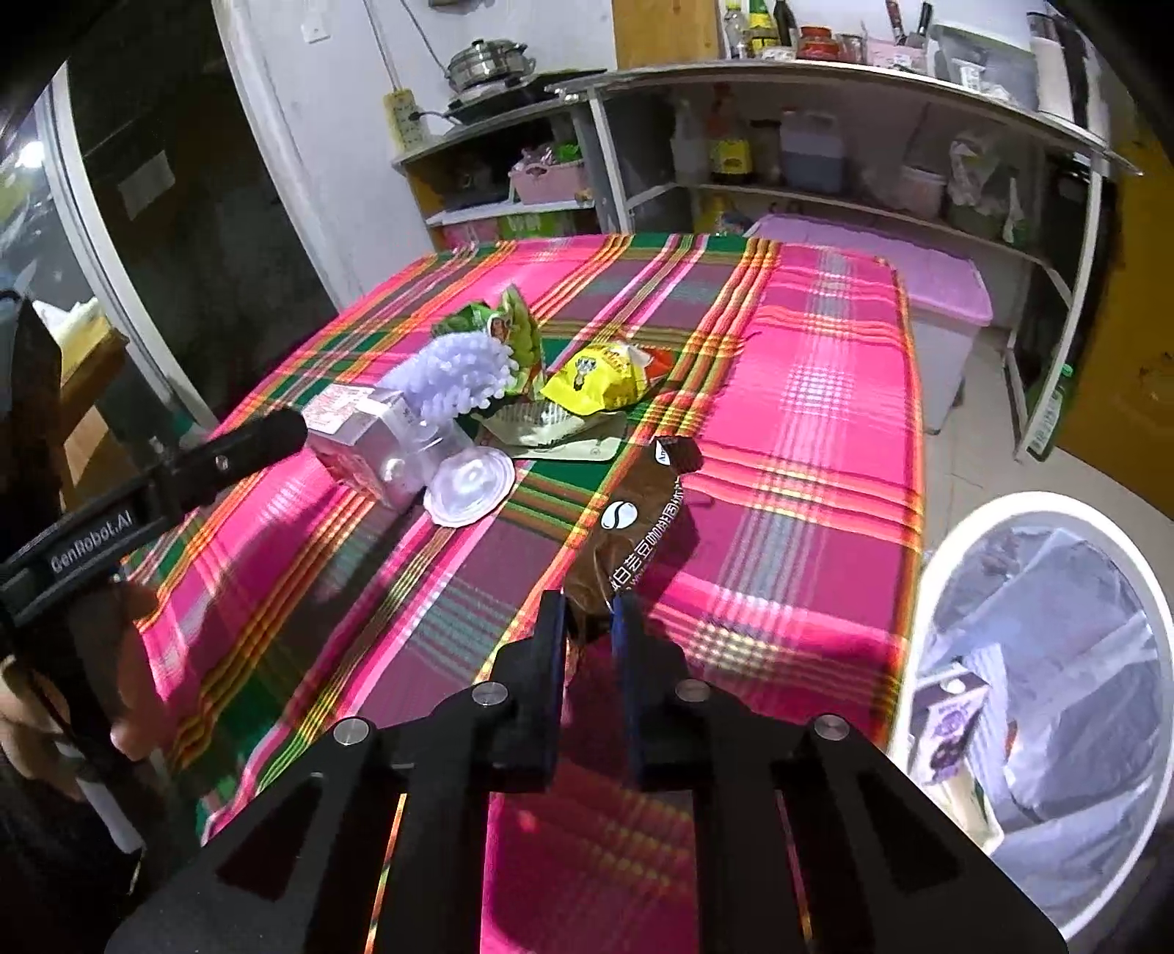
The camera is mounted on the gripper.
In this image, which is closer: the green packet @ (507, 323) or the brown snack wrapper? -> The brown snack wrapper.
Longest side of the yellow packet @ (599, 375) — how long? Report lengths in millimetres. Roughly is fine. -> Roughly 68 millimetres.
Give the 3D distance separating the white-rimmed trash bin @ (961, 536) and the yellow packet @ (599, 375). Report lengths in millimetres. Roughly is fine. -> Roughly 192 millimetres.
So which is further, the purple lidded box or the pink plaid tablecloth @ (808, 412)? -> The purple lidded box.
Camera distance of the flat beige packet @ (558, 434)? Report lengths in millimetres. Roughly is fine. -> Roughly 213 millimetres.
